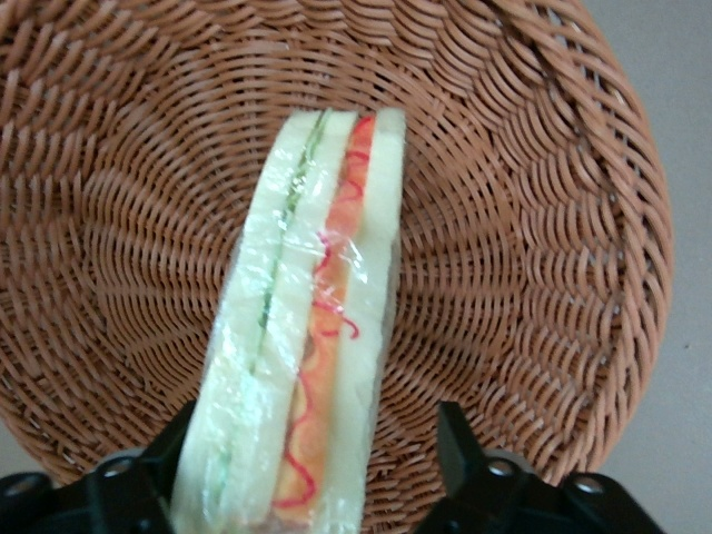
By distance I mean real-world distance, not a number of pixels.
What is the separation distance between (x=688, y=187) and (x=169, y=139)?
0.233m

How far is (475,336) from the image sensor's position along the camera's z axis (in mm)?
210

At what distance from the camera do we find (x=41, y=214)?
20.2 centimetres

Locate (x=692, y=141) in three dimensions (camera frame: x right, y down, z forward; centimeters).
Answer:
(14.2, -5.6, 18.3)

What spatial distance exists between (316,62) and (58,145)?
121mm

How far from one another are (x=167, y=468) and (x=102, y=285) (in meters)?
0.143

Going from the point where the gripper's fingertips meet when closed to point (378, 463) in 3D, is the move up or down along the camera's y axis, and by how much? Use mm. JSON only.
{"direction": "down", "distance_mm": 51}

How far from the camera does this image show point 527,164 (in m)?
0.177

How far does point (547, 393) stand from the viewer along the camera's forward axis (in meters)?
0.189

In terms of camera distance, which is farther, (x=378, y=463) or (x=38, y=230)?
(x=378, y=463)

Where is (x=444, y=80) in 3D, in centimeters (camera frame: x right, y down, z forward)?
(3.5, -7.9, 17.7)

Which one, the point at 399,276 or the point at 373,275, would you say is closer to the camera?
the point at 373,275

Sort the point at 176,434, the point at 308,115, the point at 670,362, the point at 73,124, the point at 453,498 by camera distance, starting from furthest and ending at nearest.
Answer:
the point at 670,362, the point at 73,124, the point at 308,115, the point at 176,434, the point at 453,498

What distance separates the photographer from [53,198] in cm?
20.4

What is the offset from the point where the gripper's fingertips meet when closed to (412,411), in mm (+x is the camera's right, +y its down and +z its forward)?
(40, 21, 64)

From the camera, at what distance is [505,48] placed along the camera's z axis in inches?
5.72

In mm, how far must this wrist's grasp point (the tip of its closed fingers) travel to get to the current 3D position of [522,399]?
97

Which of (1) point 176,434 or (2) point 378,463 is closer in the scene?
(1) point 176,434

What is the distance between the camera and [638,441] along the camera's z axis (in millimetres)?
225

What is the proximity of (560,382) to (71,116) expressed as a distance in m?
0.242

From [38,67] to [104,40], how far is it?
0.087 ft

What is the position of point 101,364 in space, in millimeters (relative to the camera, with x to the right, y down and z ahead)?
(-140, 50, 233)

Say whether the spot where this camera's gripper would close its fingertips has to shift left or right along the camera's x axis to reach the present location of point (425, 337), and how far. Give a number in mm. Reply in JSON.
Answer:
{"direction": "right", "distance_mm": 45}

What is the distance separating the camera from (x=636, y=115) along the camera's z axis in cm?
13.5

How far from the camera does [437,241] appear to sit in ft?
0.638

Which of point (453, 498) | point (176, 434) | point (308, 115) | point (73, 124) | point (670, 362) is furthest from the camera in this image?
point (670, 362)

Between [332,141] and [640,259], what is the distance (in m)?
0.115
